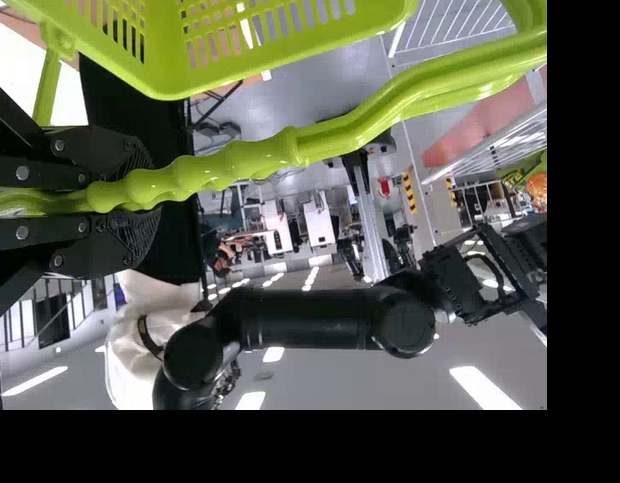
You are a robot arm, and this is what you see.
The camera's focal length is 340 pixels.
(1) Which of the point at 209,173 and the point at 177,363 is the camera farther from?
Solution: the point at 177,363
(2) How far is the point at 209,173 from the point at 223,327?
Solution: 366 millimetres
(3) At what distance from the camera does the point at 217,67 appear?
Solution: 331 millimetres
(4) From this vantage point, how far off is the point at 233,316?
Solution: 458 millimetres
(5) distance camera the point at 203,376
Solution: 420 millimetres
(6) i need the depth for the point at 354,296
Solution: 439 millimetres
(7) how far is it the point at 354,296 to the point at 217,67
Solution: 323 millimetres
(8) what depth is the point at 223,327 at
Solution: 455 millimetres
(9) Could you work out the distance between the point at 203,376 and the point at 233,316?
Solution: 81 millimetres
